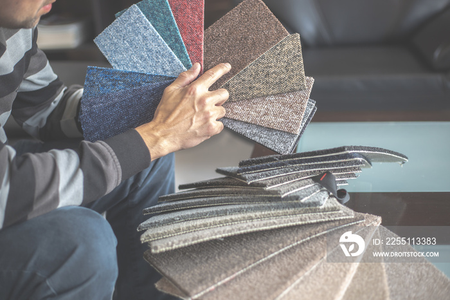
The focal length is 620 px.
### Work out how far the brown carpet sample located at <272, 109> is from the camera's viewpoint.
1.017 m.

### What's the distance from my viewpoint to the blue carpet sample located at <271, 134>?
1.009 m.

### From end to end, how long is the carpet sample located at <238, 228>?
0.289 m.

